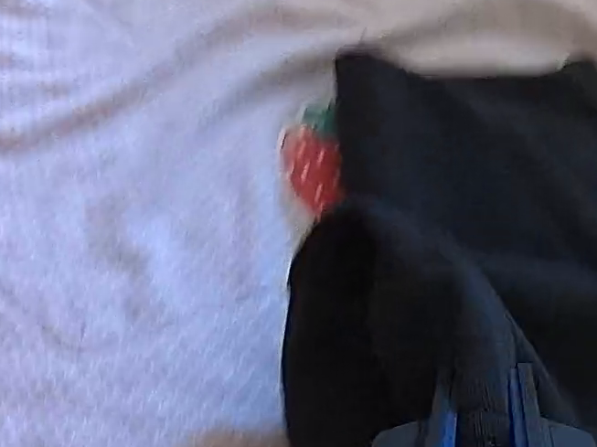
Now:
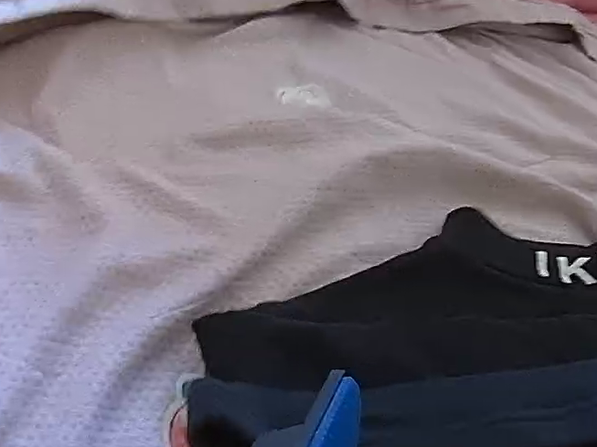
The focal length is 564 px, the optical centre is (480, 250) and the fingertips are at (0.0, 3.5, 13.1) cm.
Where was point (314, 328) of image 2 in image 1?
[447, 96]
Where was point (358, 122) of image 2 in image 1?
out of view
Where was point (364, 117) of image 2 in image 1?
out of view
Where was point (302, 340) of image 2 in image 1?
[431, 101]
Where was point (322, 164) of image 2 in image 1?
out of view
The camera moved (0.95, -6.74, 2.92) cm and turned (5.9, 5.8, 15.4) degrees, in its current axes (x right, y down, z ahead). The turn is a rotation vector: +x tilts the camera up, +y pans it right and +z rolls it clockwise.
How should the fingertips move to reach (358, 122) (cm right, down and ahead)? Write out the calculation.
Same point in image 1: out of view, so can't triangulate
Depth ≈ 31.8 cm
Right of the camera ≈ -7.1 cm
Down from the camera ≈ -7.4 cm
From the fingertips = (right, down, depth) − fingertips = (-7.1, -7.4, 31.8) − (0.0, 3.5, 13.1) = (-7.1, -10.9, 18.7) cm
If I closed now, would that point be between the fingertips? no
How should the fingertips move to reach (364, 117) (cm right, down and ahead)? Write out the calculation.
Same point in image 1: out of view, so can't triangulate
Depth ≈ 32.5 cm
Right of the camera ≈ -6.9 cm
Down from the camera ≈ -7.9 cm
From the fingertips = (right, down, depth) − fingertips = (-6.9, -7.9, 32.5) − (0.0, 3.5, 13.1) = (-6.9, -11.4, 19.4) cm
If I closed now, would that point be between the fingertips? no
